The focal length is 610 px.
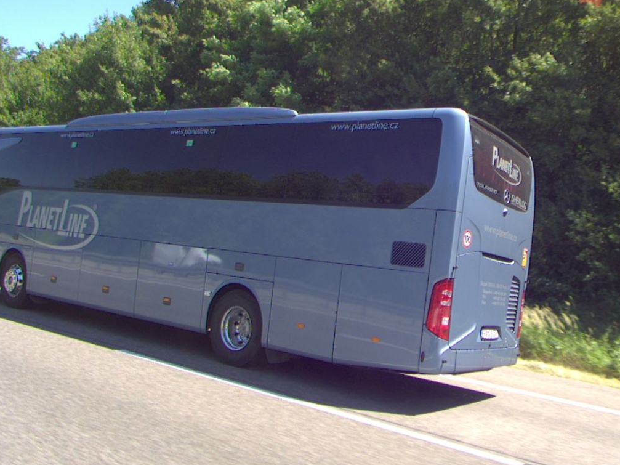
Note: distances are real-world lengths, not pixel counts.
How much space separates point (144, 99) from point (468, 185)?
25.0m

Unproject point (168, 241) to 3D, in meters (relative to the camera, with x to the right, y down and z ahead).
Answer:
(-2.09, 0.15, 9.78)

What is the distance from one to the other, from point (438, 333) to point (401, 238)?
3.81 feet

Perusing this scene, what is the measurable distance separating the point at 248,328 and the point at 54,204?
5.31 m

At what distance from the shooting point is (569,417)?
24.5 feet

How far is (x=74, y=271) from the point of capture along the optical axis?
1134 centimetres

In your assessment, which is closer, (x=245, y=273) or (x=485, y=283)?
(x=485, y=283)

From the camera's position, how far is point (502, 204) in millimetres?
6237

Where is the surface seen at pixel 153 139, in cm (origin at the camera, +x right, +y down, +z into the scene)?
(-244, -141, 1056)

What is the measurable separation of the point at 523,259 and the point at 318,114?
3488 millimetres

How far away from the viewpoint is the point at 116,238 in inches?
418

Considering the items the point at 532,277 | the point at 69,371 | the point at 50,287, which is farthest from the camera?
the point at 50,287

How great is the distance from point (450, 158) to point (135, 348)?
5.66 m

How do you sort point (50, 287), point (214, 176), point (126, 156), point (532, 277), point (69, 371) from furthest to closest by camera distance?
point (50, 287), point (126, 156), point (214, 176), point (69, 371), point (532, 277)

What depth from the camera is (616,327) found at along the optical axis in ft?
48.1

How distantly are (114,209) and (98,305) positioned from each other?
1.56 m

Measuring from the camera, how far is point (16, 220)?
12.8 meters

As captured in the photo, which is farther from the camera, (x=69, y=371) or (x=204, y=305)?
(x=204, y=305)

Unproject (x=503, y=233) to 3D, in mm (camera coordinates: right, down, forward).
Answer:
(2033, -2, 6180)

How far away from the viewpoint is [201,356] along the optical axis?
31.1 feet

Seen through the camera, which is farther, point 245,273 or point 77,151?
point 77,151

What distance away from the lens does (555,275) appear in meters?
6.54

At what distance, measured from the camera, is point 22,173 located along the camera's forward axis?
42.8ft
